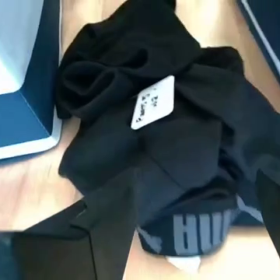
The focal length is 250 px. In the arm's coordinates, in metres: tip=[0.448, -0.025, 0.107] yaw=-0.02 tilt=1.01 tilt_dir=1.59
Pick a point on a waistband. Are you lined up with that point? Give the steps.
Waistband: at (184, 228)
Spot straight below the gripper: (197, 239)
Offset right in the image ≈ -0.009 m
Offset up in the image ≈ 0.006 m
Image right, in the arm's axes = (cos(yaw), sin(yaw)) = (cos(-0.02), sin(-0.02)) = (1.000, -0.020)
Image up, in the arm's axes = (-sin(yaw), cos(yaw)) = (0.020, 1.000)
Move = offset right · image right + offset up · image up = -0.009 · (1.000, -0.020) + 0.006 · (0.020, 1.000) = (-0.009, 0.006) m
Goal = tip + move = (0.448, -0.025) + (-0.009, 0.006) = (0.439, -0.019) m
Distance to move = √((-0.009)² + 0.006²) = 0.011 m
Lined up (within 0.02 m)? 0.011 < 0.02, so yes
